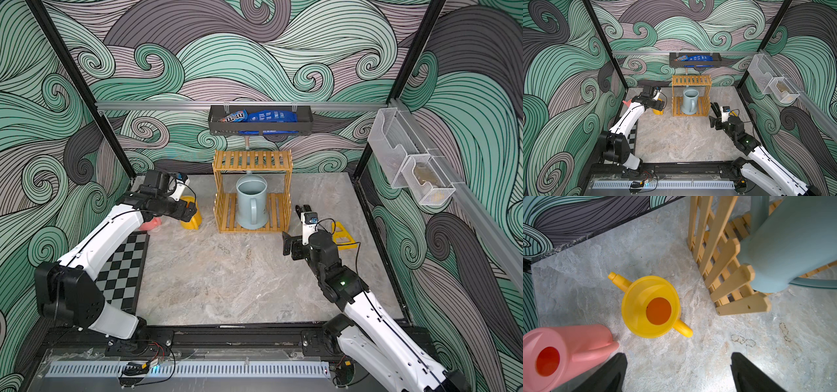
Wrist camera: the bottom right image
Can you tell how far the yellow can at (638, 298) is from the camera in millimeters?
173mm

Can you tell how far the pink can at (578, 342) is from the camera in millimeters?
190mm

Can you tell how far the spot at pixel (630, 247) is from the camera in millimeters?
327mm

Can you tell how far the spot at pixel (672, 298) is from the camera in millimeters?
176mm

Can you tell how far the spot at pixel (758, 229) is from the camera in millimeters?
214mm

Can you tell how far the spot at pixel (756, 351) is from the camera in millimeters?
261mm

